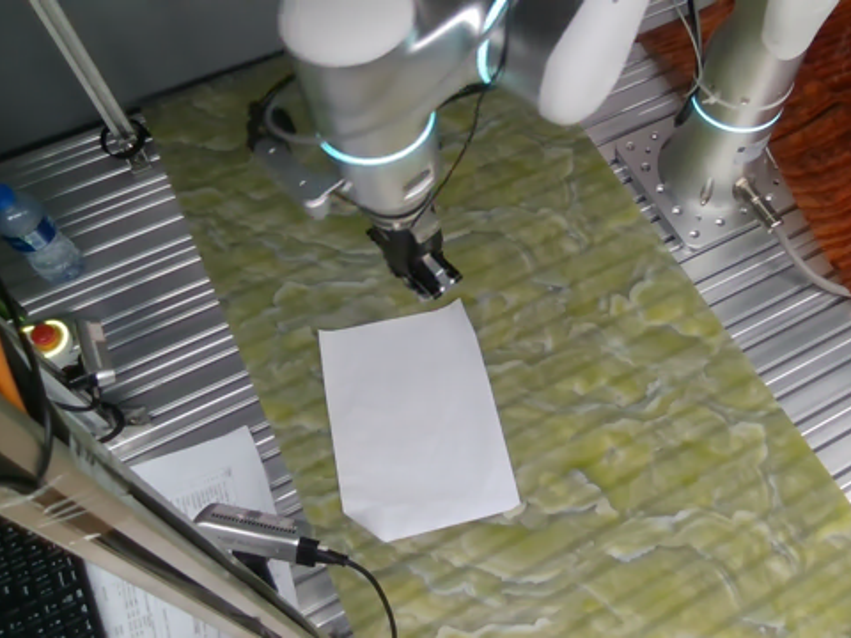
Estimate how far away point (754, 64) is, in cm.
98.0
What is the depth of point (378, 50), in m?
0.568
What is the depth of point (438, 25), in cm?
59.2
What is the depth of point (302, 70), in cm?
58.9
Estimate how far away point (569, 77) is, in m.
0.600
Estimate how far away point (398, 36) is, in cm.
57.1
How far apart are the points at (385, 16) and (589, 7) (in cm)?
14.7
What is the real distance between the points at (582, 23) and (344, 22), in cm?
16.9
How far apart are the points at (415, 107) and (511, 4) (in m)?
0.108
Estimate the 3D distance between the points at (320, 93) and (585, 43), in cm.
19.8
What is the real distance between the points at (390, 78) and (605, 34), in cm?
16.0
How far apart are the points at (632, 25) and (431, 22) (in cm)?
15.1
